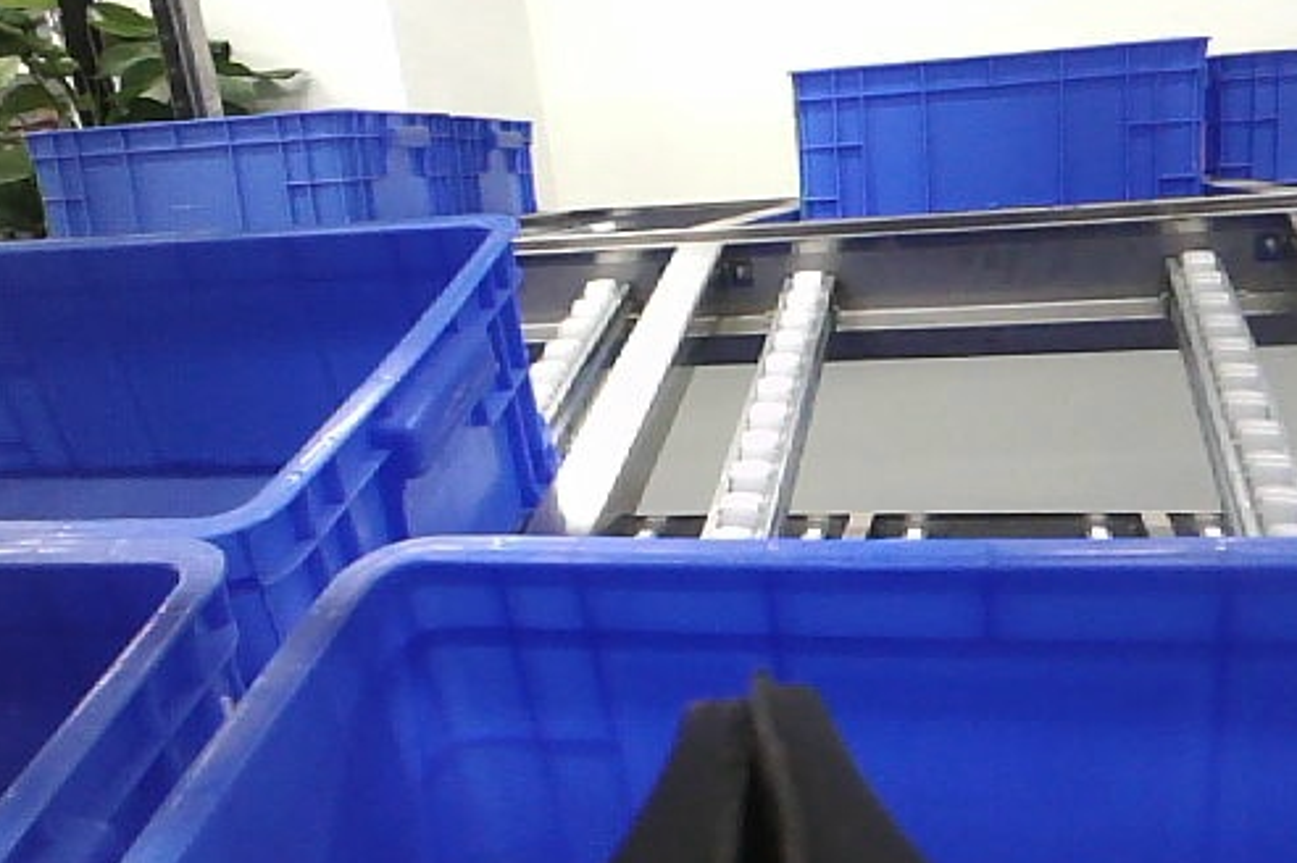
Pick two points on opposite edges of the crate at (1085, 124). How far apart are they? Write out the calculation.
Physical size ≈ 37.1 cm
Opposite edges: (801, 144), (1202, 116)
Apparent size = √((1202 - 801)² + (144 - 116)²) = 402 px
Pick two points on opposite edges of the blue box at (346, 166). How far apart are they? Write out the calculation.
Physical size ≈ 59.0 cm
Opposite edges: (40, 187), (528, 155)
Apparent size = √((528 - 40)² + (187 - 155)²) = 489 px
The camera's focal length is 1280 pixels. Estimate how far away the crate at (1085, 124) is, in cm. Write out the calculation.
Distance = focal length × physical size / apparent size = 1280 × 37.1 / 402 = 118.1 cm
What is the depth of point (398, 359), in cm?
56.0
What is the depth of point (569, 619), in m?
0.429
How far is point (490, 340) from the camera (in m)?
0.655
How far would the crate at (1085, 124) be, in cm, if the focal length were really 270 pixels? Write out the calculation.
Distance = focal length × physical size / apparent size = 270 × 37.1 / 402 = 24.9 cm
